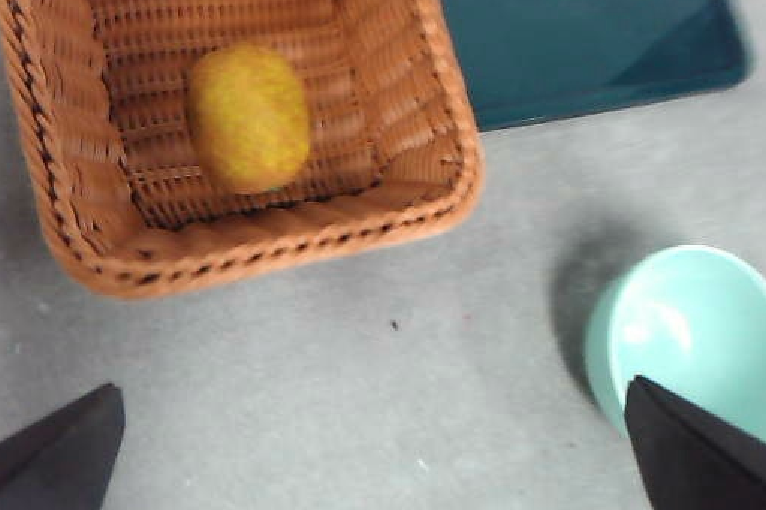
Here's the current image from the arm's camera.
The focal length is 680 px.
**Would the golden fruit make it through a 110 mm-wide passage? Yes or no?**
Yes

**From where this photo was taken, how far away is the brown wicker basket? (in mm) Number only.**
275

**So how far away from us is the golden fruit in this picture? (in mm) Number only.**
305

